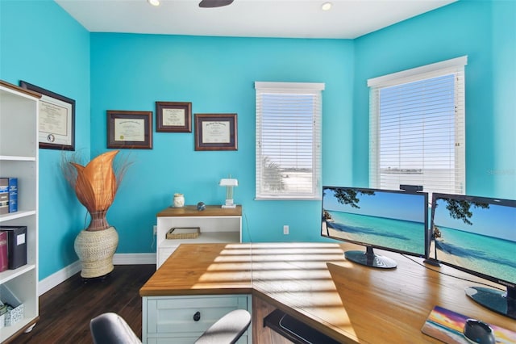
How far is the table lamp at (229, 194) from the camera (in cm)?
257.0
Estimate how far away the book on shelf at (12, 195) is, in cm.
152.0
